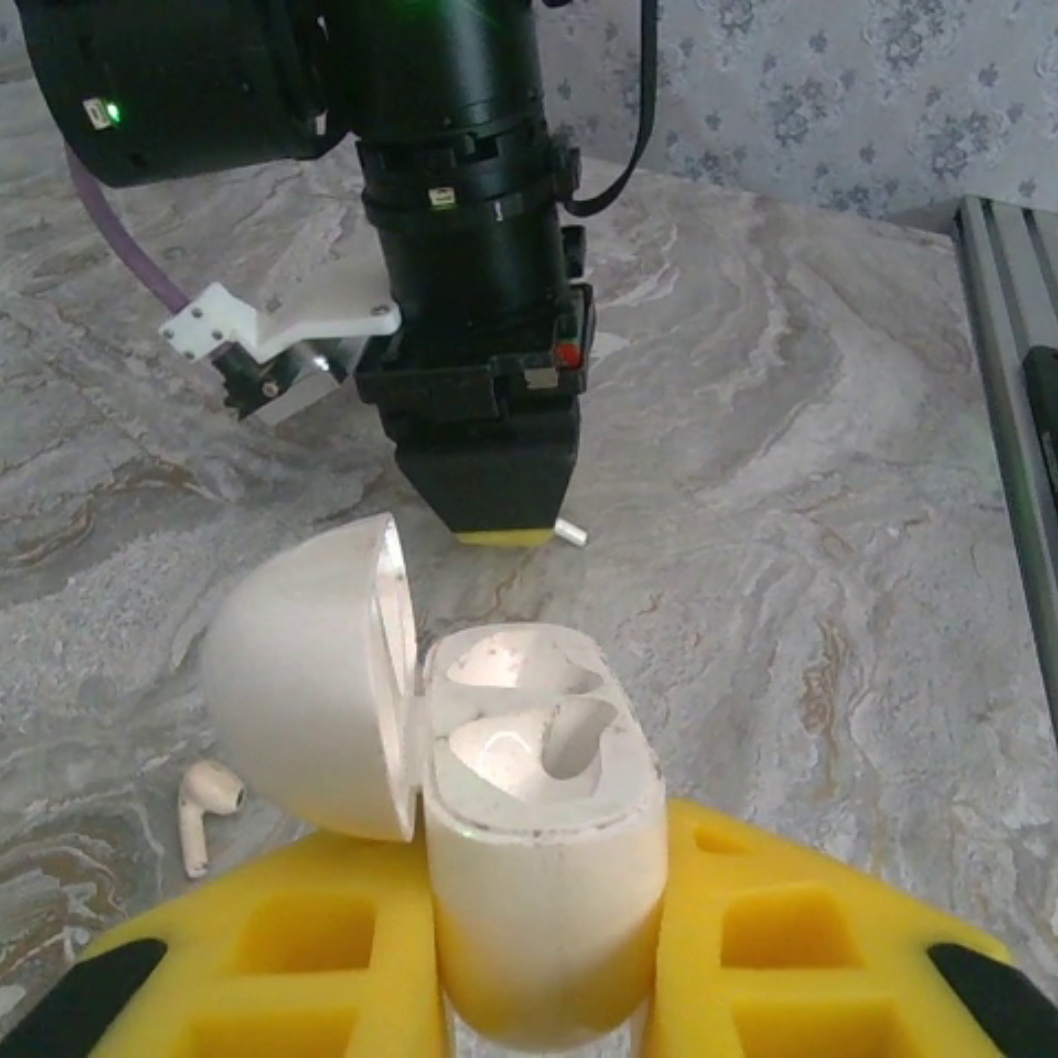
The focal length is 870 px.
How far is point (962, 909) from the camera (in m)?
0.257
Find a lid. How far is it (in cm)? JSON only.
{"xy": [311, 640], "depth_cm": 6.6}
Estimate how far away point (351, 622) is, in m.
0.066
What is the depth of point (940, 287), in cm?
52.9
